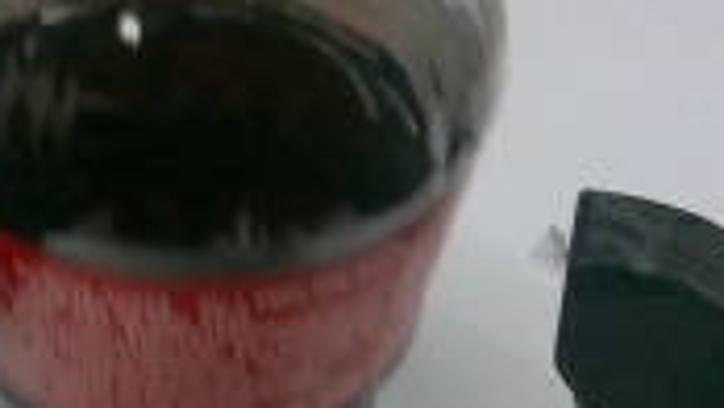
When point [701, 401] and point [501, 276] are compared by distance to the camera, the closer is point [701, 401].
The camera sees the bottle at [185, 210] at a depth of 0.077 meters.
The camera sees point [72, 322] at a depth of 0.093 meters.
The distance between the lens and point [626, 139] is 0.240 meters.
Measured from the camera, point [272, 185] is 0.077 meters away.
From where the picture was taken, point [280, 189] is about 0.078 meters away.
The distance from the camera to point [43, 314] comes out to 0.085 meters.
